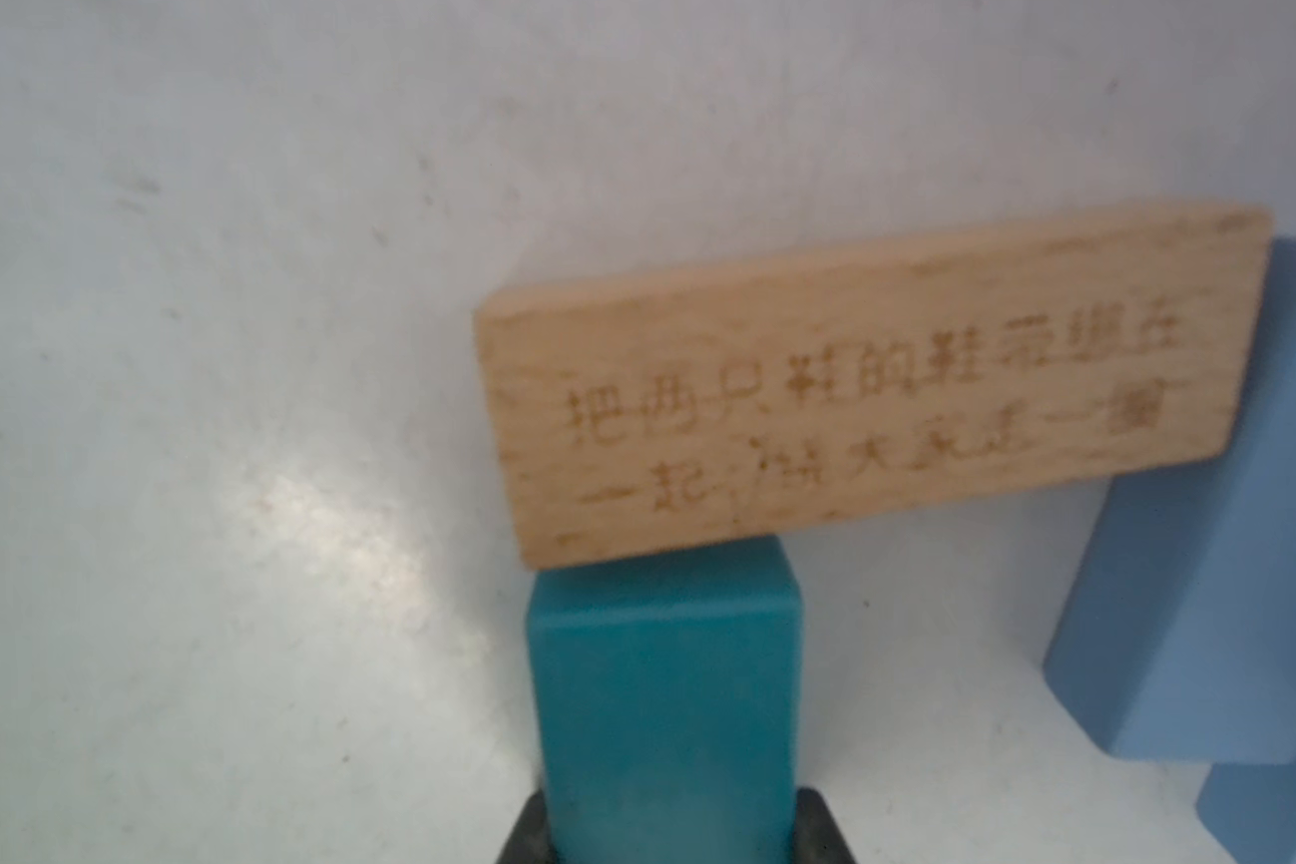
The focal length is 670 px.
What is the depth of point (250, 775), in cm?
8.7
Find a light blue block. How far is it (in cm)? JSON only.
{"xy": [1247, 554], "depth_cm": 7.3}
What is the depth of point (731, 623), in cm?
6.9
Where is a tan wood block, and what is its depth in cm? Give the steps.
Pixel: (801, 388)
Endpoints: (495, 432), (1252, 324)
Span in pixels = √((1252 − 495)² + (432 − 324)²) = 765 px
Actual span ≈ 7.0 cm
Distance from the camera = focal length × actual span ÷ span in pixels = 670 × 7.0 ÷ 765 = 6.1 cm
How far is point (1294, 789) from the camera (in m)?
0.093
